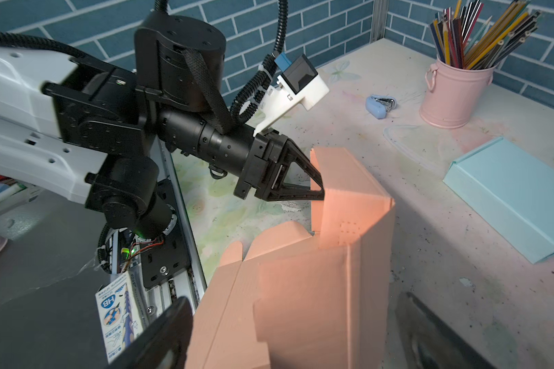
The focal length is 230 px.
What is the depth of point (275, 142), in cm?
23.0
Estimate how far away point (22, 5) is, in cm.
39.0
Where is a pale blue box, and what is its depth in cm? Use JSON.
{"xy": [541, 210], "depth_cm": 30.1}
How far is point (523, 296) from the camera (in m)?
0.284
